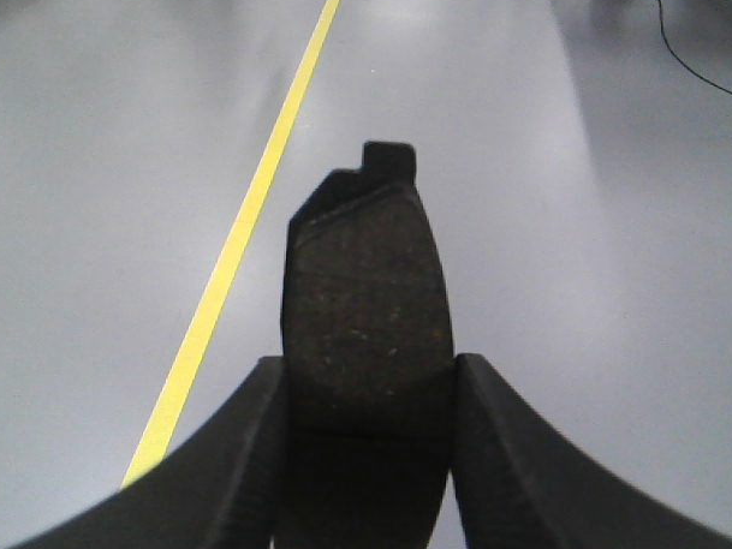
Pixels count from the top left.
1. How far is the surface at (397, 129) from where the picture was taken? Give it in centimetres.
193.8 centimetres
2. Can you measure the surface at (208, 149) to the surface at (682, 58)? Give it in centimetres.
192.2 centimetres
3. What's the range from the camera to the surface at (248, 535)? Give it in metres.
0.083 metres
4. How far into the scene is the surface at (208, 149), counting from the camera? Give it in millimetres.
1815 millimetres
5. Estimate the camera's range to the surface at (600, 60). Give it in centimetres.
234.4 centimetres
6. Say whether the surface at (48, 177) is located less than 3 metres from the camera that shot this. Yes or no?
yes
